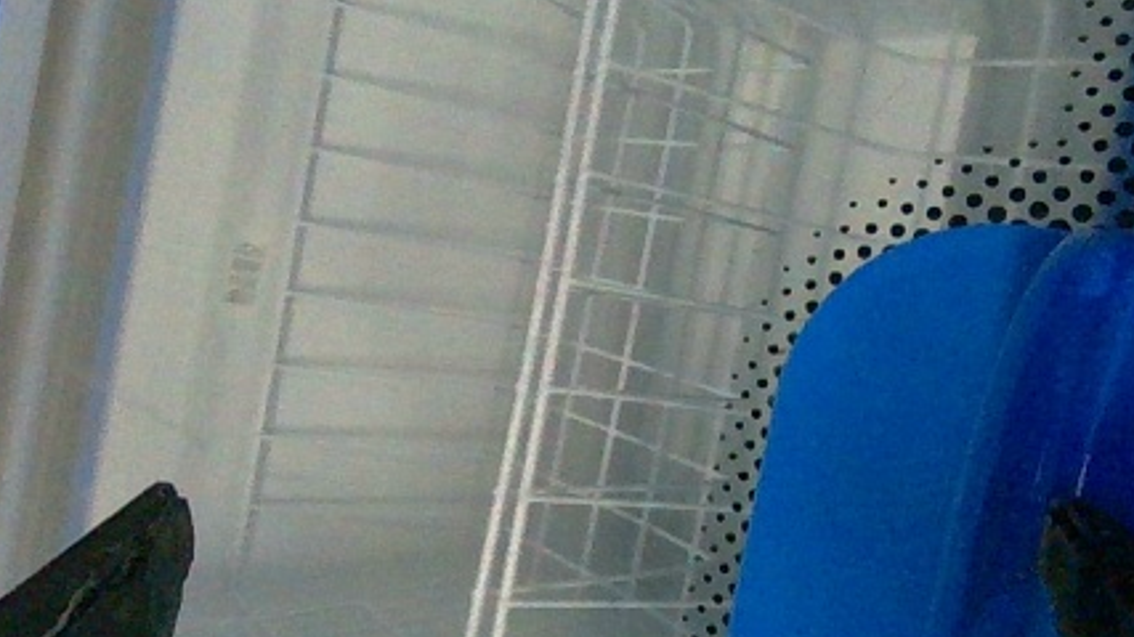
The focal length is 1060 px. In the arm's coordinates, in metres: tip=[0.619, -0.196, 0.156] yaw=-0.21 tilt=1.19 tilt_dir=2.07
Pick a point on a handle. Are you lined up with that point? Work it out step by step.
Handle: pixel (912, 556)
Where the gripper would land if lowered straight down: (832, 541)
Error right in the image ~ 0.010 m
Error up in the image ~ -0.001 m
Image right, in the arm's axes = (cos(yaw), sin(yaw)) = (cos(-0.21), sin(-0.21)) = (0.978, -0.208)
Image up, in the arm's axes = (-sin(yaw), cos(yaw)) = (0.208, 0.978)
Move = error right * image right + error up * image up = 0.010 * (0.978, -0.208) + (-0.001) * (0.208, 0.978) = (0.010, -0.003) m
New position = tip + move = (0.619, -0.196) + (0.010, -0.003) = (0.629, -0.199) m
Distance to move = sqrt(0.010**2 + (-0.003)**2) = 0.010 m
Lined up (within 0.02 m)? 0.010 < 0.02, so yes
